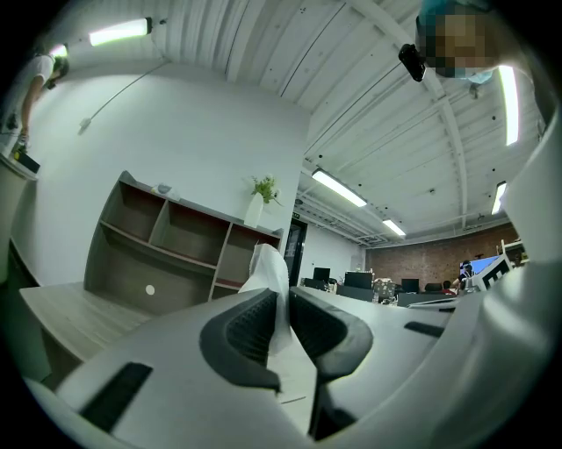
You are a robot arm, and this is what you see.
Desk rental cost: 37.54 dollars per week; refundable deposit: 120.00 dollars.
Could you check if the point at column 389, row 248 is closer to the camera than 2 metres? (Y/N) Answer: N
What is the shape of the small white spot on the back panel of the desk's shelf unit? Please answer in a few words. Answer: Round
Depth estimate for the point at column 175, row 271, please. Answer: 0.508 metres or so.
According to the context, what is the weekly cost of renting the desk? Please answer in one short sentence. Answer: The weekly rental cost of the desk is 37.54 dollars.
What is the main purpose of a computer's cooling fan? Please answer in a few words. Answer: To prevent overheating
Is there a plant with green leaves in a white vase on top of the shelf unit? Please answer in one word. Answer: Yes
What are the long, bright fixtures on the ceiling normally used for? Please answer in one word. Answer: Lighting
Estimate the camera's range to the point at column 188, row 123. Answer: It's about 0.660 metres away.
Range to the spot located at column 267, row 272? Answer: Somewhere near 0.116 metres.
